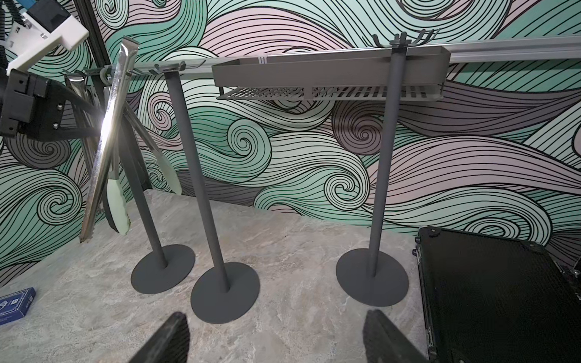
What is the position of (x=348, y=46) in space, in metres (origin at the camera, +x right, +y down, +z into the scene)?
(0.116, -0.257, 0.530)

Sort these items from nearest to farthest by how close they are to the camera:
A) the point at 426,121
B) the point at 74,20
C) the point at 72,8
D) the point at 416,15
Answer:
the point at 74,20 → the point at 416,15 → the point at 426,121 → the point at 72,8

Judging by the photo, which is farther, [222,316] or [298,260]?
[298,260]

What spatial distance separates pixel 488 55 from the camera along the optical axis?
443 mm

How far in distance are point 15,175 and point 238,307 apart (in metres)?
0.653

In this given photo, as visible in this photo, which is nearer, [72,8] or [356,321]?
[356,321]

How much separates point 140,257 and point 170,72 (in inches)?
18.18

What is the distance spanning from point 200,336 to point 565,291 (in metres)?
0.597

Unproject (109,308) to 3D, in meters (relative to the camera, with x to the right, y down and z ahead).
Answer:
(-0.357, 0.235, 0.479)

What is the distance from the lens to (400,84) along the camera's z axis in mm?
372

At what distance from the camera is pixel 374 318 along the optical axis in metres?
0.096

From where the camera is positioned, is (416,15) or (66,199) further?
(66,199)

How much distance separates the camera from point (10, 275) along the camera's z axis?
602 mm

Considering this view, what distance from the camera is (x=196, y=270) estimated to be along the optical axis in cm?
56.4

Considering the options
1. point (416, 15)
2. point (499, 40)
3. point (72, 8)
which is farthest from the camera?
point (72, 8)

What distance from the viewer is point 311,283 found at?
1.754ft

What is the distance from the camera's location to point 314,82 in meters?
0.432

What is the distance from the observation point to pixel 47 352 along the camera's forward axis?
0.406 metres

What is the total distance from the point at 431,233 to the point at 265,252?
1.180ft

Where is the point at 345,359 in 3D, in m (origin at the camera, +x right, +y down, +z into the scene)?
(0.084, 0.261, 0.411)

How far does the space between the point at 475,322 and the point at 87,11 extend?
1111 mm

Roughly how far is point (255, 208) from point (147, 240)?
12.00 inches

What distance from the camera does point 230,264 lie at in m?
0.578
